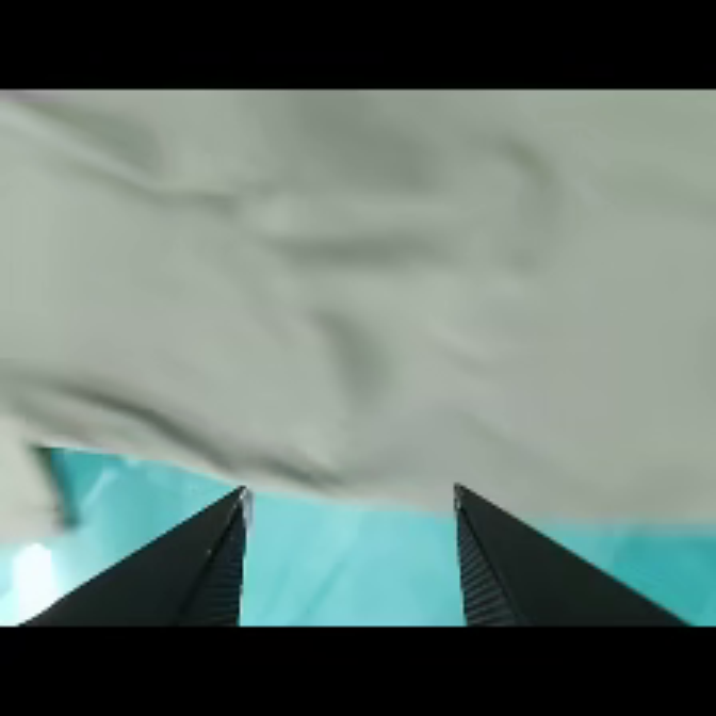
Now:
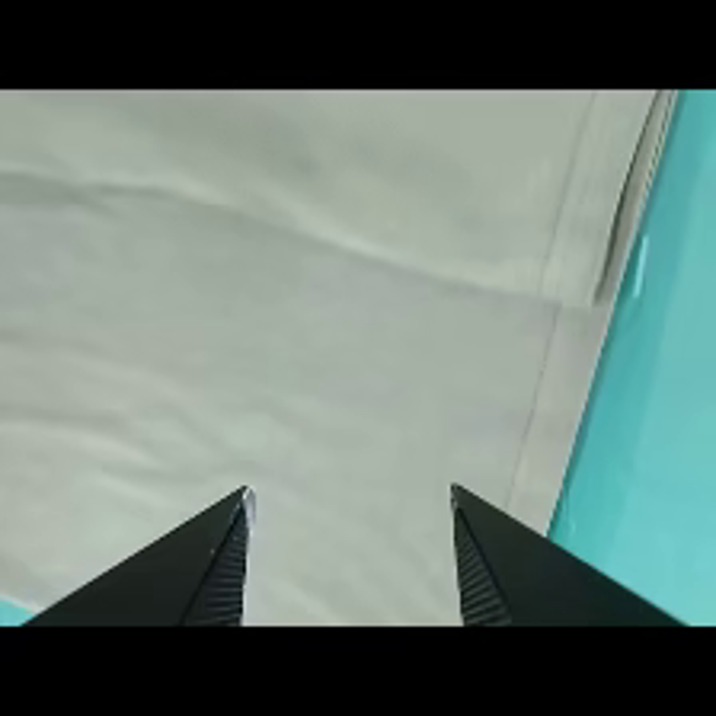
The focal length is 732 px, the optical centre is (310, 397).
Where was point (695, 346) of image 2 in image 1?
out of view
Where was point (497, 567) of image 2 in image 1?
on the gripper
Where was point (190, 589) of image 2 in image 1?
on the gripper
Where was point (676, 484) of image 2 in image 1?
out of view
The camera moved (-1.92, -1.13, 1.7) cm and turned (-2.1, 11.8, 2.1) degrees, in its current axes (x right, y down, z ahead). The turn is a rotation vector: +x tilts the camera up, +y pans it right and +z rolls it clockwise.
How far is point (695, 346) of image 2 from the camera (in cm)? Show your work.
Same point in image 1: out of view, so can't triangulate
Estimated depth ≈ 27.3 cm
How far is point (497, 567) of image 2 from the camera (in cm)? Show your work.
Same point in image 1: it moves with the camera, so can't triangulate
Estimated depth ≈ 13.5 cm
